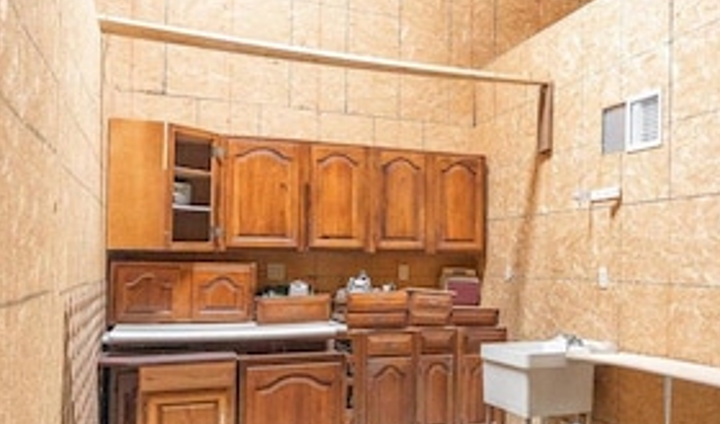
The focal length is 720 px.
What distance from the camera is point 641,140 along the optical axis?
3.49 metres

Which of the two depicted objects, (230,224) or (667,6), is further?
(230,224)

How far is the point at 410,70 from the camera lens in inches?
166

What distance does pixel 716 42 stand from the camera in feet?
9.83

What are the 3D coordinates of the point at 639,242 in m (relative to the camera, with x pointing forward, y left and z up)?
(3.47, -1.42, -0.15)

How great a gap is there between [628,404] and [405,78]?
3.10 metres

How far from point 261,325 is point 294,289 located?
41 cm

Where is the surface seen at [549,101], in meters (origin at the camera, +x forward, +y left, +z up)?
(4.42, -1.19, 0.68)

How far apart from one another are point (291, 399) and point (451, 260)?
194cm

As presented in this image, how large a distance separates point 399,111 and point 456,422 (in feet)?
7.73

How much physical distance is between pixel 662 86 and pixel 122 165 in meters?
3.02

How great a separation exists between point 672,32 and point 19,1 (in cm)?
276

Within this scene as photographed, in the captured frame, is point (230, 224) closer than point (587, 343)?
No

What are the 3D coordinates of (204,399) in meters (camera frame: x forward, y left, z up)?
(3.99, 0.79, -1.00)

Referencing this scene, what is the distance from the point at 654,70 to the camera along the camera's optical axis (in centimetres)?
341

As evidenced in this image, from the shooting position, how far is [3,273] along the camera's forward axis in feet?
4.87

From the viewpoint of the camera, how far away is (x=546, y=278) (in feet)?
14.5

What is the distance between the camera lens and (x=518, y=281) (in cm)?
482

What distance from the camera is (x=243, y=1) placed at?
536 centimetres

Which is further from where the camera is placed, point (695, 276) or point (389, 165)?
point (389, 165)

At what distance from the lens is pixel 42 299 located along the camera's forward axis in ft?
6.55

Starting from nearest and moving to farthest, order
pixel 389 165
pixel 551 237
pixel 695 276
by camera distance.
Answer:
pixel 695 276 → pixel 551 237 → pixel 389 165

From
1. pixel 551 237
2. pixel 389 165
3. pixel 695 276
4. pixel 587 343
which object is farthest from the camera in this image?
pixel 389 165
